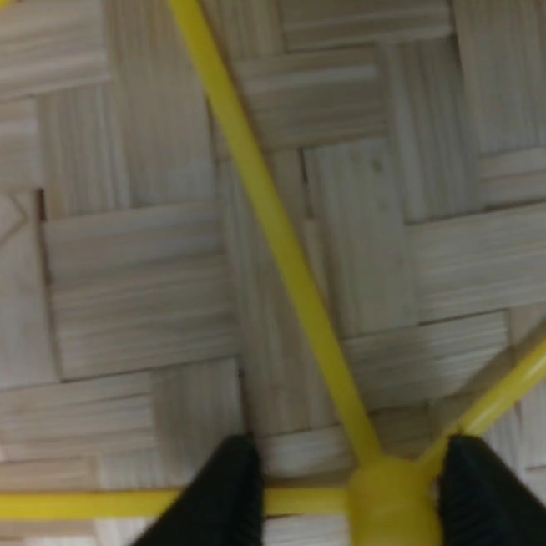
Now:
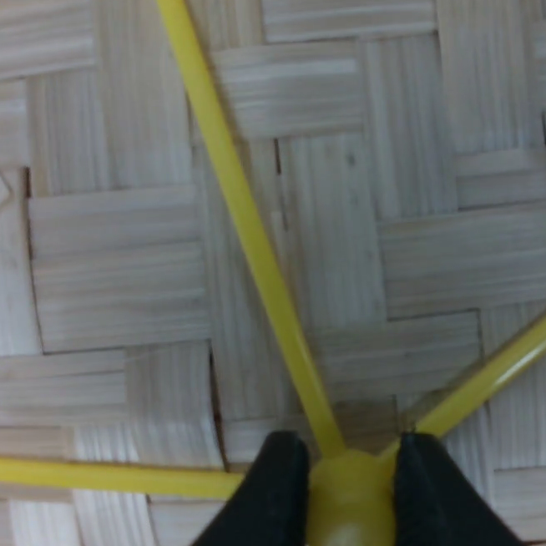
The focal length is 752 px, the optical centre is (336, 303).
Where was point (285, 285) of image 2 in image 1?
moved
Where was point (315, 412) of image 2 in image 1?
moved
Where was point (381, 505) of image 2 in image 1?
moved
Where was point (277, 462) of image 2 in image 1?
on the gripper
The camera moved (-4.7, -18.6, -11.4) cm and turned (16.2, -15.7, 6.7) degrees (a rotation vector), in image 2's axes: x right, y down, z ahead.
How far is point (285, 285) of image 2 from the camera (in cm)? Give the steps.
Same point in image 1: it moved, so can't triangulate
Depth ≈ 12.2 cm
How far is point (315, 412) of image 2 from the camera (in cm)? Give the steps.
Same point in image 1: it moved, so can't triangulate
Depth ≈ 12.3 cm
